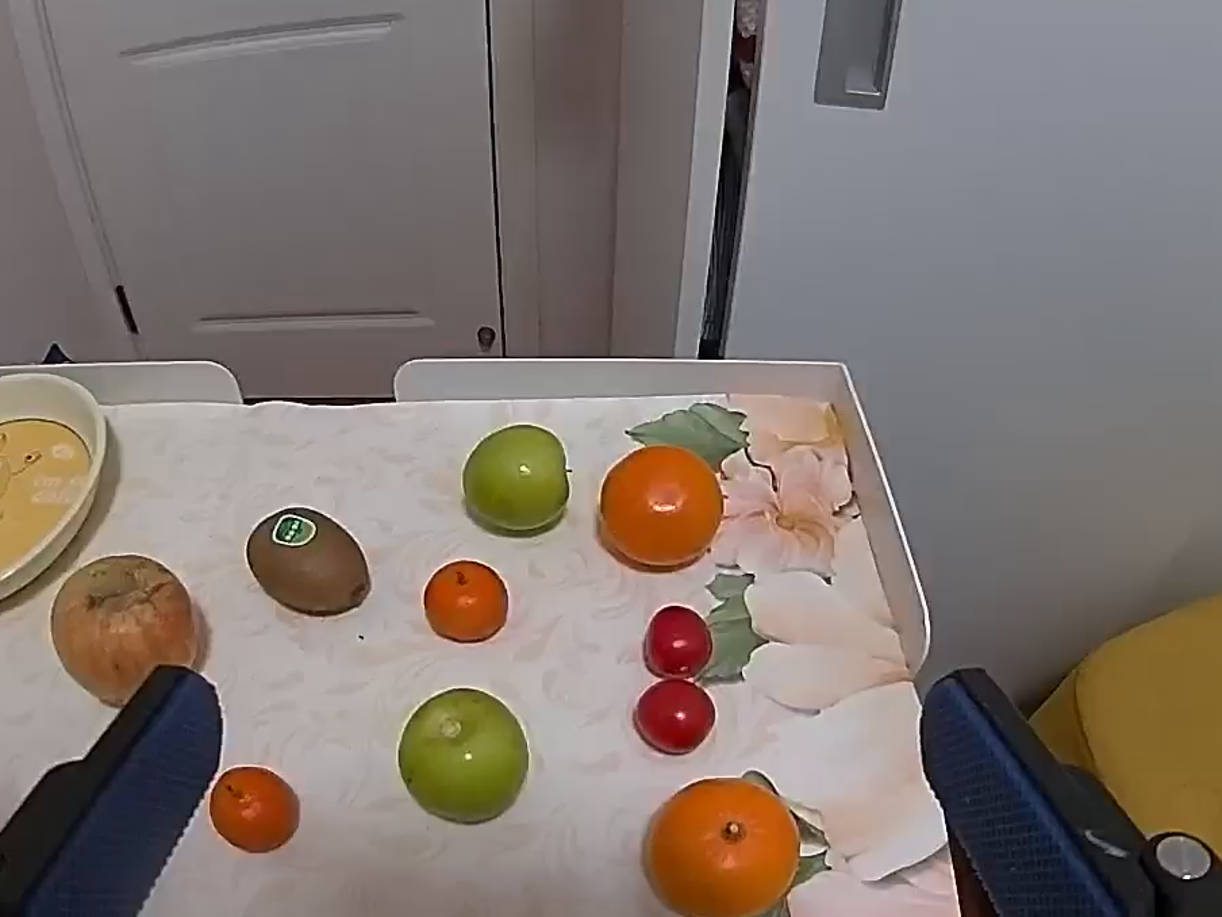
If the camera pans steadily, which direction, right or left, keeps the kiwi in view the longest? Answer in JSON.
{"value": "left"}
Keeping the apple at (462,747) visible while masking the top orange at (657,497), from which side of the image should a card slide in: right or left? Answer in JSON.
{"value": "right"}
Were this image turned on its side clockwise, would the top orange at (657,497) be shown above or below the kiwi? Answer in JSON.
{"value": "below"}
